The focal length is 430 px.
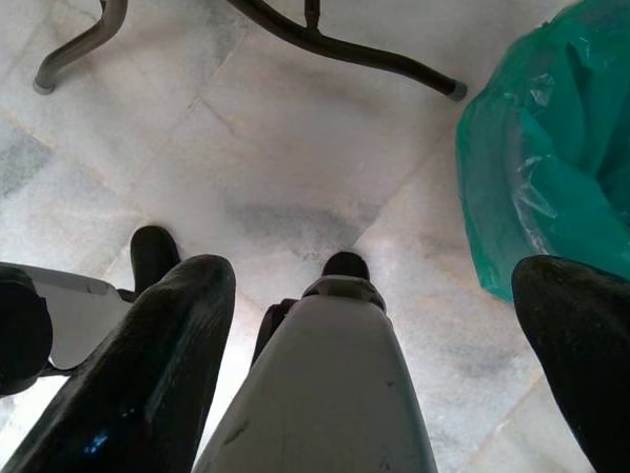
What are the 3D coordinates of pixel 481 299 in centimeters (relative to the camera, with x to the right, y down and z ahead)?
(23.4, 8.9, 59.6)

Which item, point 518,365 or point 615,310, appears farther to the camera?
point 518,365

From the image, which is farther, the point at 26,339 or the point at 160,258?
the point at 160,258

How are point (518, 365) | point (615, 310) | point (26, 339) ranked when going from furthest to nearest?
1. point (518, 365)
2. point (26, 339)
3. point (615, 310)

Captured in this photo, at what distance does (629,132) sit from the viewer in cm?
42.1

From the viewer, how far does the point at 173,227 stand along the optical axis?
0.629 metres

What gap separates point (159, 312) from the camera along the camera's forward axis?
0.070 metres

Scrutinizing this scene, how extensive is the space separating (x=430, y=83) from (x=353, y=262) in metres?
0.258

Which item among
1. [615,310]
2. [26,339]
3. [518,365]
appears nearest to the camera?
[615,310]

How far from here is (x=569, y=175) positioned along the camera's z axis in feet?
1.042

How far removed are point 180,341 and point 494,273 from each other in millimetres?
360

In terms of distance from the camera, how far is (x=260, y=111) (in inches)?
24.16

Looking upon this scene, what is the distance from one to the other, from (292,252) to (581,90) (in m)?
0.399

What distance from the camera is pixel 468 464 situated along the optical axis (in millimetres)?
607

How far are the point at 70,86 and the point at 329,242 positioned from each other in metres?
0.455

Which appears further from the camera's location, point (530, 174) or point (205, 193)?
point (205, 193)

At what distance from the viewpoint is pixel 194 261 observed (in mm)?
95

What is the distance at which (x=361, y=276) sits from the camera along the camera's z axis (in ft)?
1.956

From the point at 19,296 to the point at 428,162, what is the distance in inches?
19.65

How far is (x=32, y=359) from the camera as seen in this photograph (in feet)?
0.980

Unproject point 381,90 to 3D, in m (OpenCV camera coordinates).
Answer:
(0.094, -0.207, 0.599)

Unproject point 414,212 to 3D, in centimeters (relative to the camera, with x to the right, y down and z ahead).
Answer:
(14.1, -3.4, 60.4)

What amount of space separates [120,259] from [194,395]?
24.64 inches
